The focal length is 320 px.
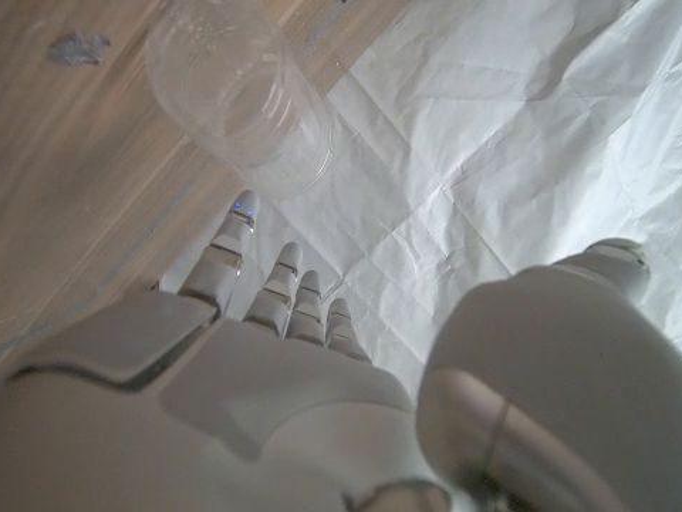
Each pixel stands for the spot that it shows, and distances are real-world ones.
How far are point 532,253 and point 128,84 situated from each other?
630 mm

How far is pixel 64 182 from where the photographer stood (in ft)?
0.565

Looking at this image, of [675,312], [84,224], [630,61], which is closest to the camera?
[84,224]

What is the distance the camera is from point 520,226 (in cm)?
58.4

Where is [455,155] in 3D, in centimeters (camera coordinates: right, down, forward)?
(20.3, -16.4, 57.7)

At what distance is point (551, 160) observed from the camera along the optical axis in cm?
56.0

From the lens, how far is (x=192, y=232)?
0.545 meters

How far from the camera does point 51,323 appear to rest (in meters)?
0.319

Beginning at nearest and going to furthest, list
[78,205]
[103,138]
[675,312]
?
[103,138], [78,205], [675,312]

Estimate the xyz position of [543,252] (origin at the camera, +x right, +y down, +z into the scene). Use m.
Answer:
(0.365, -0.005, 0.584)

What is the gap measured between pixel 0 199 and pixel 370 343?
0.607 meters

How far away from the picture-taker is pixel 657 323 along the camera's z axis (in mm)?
635

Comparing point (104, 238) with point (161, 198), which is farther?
point (161, 198)

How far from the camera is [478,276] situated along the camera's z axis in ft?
2.018

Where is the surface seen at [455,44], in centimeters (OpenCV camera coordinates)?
(18.7, -31.9, 53.6)

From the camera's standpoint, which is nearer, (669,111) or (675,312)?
(669,111)

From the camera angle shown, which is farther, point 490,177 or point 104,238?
point 490,177

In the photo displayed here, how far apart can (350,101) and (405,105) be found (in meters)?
0.096

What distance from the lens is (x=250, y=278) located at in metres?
0.637

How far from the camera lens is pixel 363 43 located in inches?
19.48

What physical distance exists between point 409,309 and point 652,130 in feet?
1.630

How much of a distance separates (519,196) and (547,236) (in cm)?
8.3
